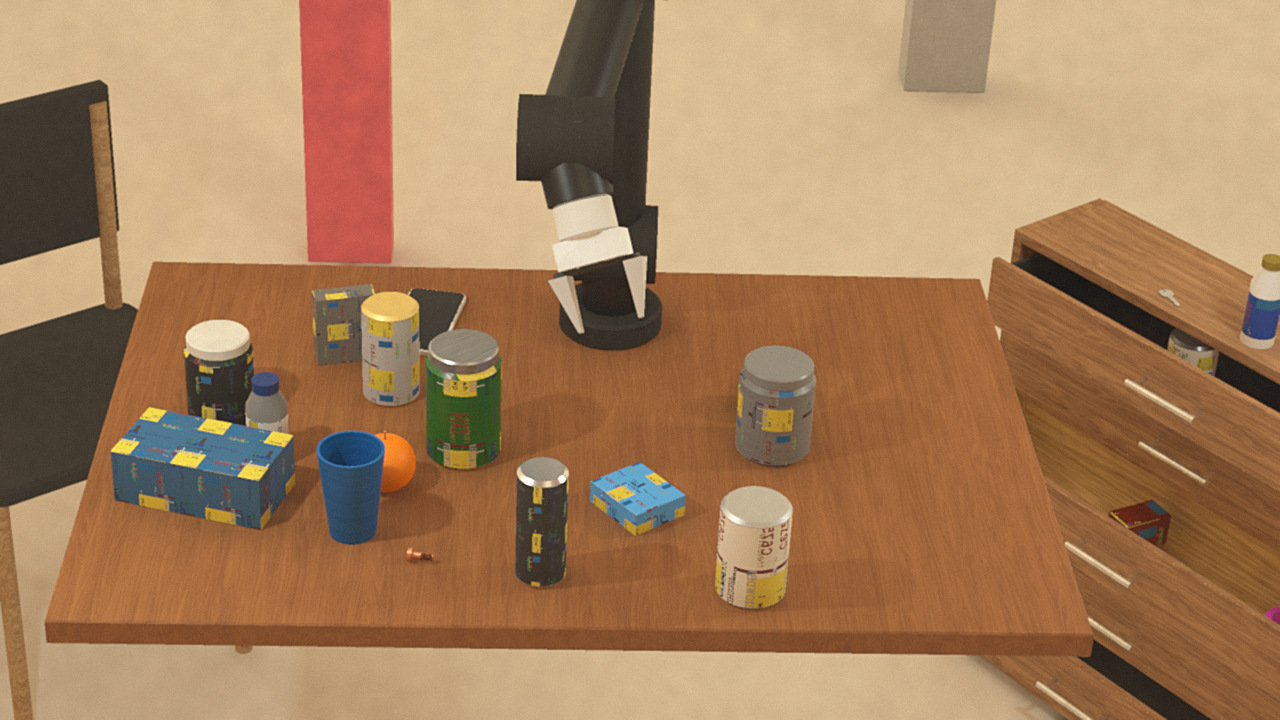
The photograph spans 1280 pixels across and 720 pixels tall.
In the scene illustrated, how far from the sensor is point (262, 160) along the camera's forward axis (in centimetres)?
536.5

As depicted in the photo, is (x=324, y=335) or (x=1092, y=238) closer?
(x=324, y=335)

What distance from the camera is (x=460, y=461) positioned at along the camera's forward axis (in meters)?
2.654

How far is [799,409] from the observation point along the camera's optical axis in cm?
266.1

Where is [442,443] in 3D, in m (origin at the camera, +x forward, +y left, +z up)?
(2.649, 0.220, -0.093)

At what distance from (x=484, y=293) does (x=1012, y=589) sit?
841mm

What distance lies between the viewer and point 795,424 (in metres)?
2.669

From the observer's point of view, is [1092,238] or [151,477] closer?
[151,477]

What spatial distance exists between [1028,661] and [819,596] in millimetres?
1385

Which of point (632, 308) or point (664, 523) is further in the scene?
point (632, 308)

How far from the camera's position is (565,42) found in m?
2.653

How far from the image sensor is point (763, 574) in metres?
2.439

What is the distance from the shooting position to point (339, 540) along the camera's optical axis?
2.535 metres

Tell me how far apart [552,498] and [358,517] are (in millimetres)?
229

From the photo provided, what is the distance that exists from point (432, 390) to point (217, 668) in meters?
1.339

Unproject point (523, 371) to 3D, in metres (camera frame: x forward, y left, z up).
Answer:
(2.856, 0.140, -0.014)

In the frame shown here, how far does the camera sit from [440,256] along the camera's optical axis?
5012 mm
